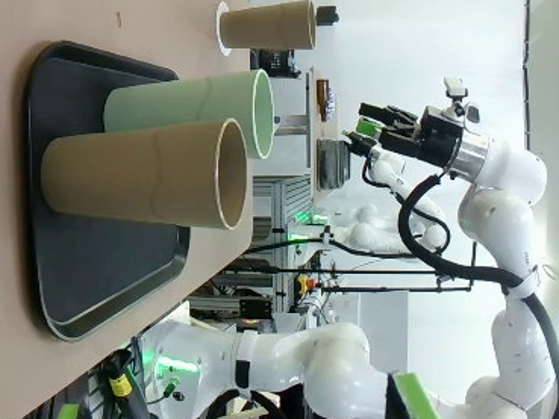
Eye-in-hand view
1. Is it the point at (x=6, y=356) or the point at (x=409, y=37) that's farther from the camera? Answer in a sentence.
I think the point at (x=409, y=37).
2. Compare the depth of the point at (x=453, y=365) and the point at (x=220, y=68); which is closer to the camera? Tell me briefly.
The point at (x=220, y=68), by the look of it.
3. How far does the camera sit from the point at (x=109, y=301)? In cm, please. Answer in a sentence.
The camera is 53.2 cm from the point at (x=109, y=301).
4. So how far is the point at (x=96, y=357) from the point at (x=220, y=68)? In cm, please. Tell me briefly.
Around 56.5 cm, point to point.
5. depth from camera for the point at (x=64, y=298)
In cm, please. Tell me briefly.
Approximately 45.2 cm.
